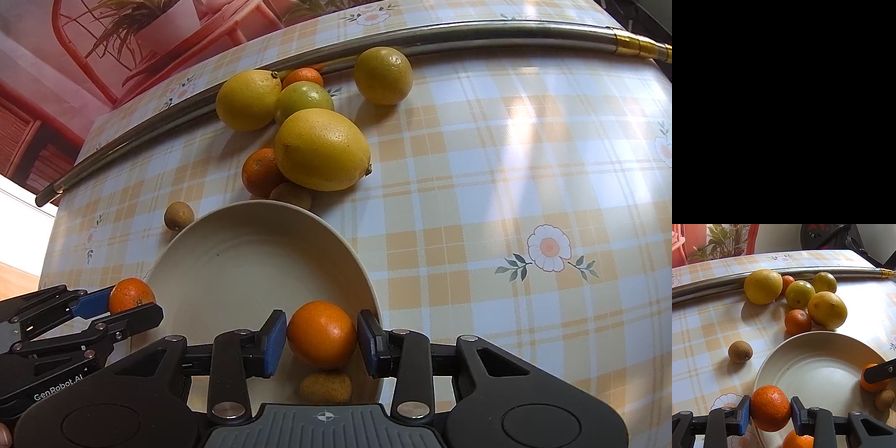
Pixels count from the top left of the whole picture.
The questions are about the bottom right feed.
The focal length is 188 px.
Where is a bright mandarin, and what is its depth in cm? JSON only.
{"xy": [770, 408], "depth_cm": 12.7}
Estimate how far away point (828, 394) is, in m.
0.21
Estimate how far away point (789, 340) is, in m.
0.22
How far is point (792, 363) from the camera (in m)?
0.23
